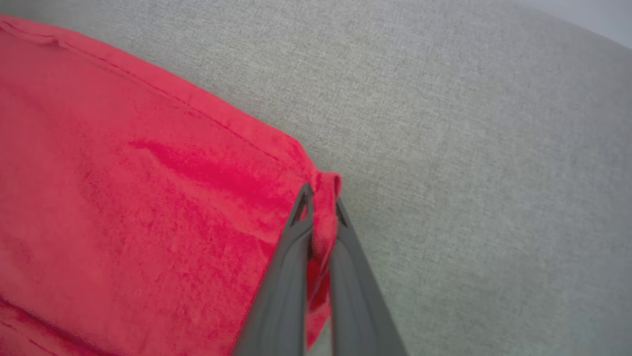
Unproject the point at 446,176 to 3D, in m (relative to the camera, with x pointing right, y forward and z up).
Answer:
(0.084, 0.153, -0.001)

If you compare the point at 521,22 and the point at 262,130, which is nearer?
the point at 262,130

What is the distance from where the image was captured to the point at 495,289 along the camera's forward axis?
140 mm

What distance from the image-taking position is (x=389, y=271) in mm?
140

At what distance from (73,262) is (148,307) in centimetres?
5.5

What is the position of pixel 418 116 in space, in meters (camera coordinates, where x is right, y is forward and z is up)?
(0.071, 0.163, 0.040)

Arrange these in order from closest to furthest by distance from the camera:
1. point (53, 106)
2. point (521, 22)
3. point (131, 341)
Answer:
point (131, 341)
point (53, 106)
point (521, 22)

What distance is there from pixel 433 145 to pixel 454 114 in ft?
0.10

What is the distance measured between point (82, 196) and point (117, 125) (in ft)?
0.16

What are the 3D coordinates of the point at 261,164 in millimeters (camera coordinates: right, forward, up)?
(-33, 149, 7)

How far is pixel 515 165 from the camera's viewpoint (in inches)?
6.19

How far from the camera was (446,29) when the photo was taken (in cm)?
18.5

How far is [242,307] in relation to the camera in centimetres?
13.4

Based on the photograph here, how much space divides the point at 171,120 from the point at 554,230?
0.26 meters

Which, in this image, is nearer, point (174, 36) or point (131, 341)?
point (131, 341)

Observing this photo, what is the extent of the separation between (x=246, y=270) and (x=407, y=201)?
10.4cm

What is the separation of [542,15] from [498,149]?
0.15 meters

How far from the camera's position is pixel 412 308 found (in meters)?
0.14

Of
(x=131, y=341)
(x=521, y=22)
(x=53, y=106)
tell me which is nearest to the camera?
(x=131, y=341)

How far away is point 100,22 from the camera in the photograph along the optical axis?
0.18m

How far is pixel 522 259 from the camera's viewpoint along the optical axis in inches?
5.66

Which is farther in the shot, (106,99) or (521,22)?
(521,22)

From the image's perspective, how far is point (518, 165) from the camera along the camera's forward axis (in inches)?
6.19
